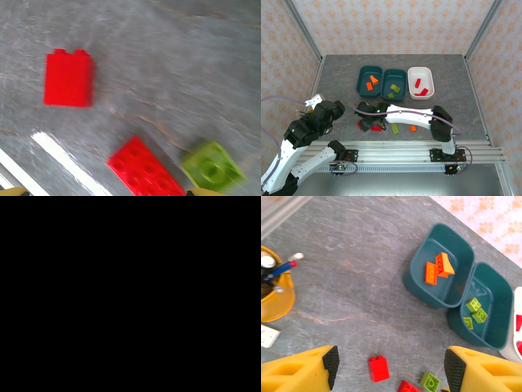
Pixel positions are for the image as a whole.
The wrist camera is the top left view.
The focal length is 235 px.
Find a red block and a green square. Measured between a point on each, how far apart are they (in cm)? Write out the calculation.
Red block: at (69, 79), depth: about 17.0 cm
Green square: at (211, 169), depth: about 17.1 cm
Gap in the image plane: about 12.3 cm
Depth gap = 17.1 - 17.0 = 0.1 cm
Straight-line distance = sqrt(gap in the image plane^2 + depth gap^2) = sqrt(12.3^2 + 0.1^2) = 12.3 cm
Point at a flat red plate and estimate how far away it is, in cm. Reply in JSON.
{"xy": [154, 179], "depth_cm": 17.8}
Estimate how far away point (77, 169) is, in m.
0.205
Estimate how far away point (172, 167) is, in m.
0.194
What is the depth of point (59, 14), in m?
0.202
